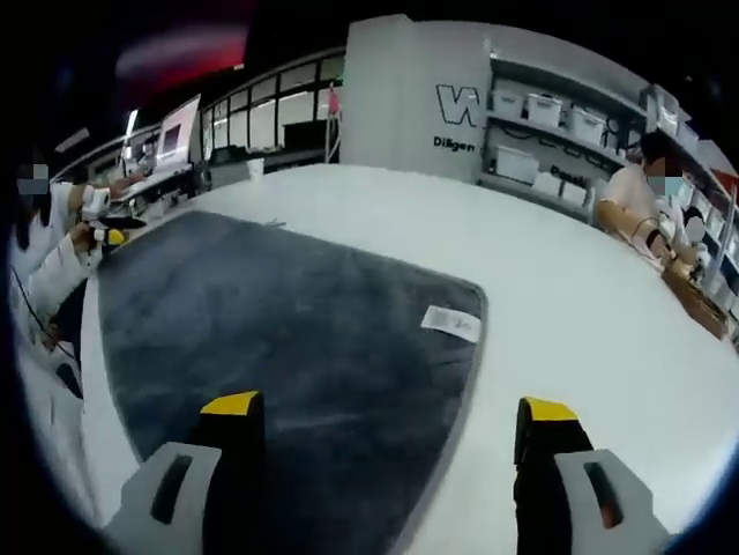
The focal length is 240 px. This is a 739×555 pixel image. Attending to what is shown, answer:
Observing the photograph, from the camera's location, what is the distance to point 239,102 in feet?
11.997

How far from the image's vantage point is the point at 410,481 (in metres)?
0.103

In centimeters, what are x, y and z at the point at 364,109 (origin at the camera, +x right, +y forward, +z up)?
(-20.0, 234.0, 212.2)

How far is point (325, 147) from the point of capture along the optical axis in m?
2.659

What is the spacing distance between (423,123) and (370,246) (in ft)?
8.609

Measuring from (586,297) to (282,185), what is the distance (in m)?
0.828

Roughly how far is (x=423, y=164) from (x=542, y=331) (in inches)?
106.02

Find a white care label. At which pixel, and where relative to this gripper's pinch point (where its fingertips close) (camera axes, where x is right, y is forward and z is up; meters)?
(452, 323), offset (0.053, 0.086, 0.024)

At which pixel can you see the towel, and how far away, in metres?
(277, 335), 0.188 metres

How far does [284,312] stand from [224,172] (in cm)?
269.0

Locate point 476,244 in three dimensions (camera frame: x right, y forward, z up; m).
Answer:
(0.154, 0.372, 0.071)

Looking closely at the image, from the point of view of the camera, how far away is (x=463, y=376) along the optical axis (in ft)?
0.544

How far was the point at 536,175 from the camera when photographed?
66.29 inches

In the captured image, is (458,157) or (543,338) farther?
(458,157)

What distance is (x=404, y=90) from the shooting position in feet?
6.858

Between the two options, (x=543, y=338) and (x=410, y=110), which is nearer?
(x=543, y=338)

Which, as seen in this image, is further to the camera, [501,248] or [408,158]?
[408,158]

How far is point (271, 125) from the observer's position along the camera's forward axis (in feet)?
12.030

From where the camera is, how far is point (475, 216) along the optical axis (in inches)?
19.82
